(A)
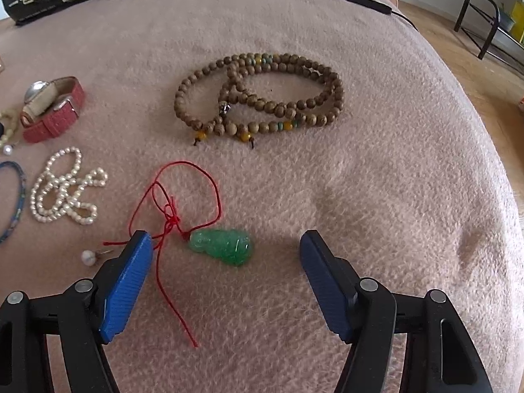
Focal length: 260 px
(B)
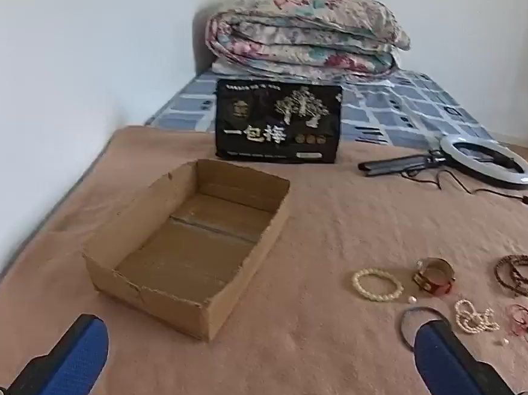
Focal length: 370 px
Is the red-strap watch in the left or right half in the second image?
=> right
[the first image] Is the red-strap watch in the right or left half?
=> left
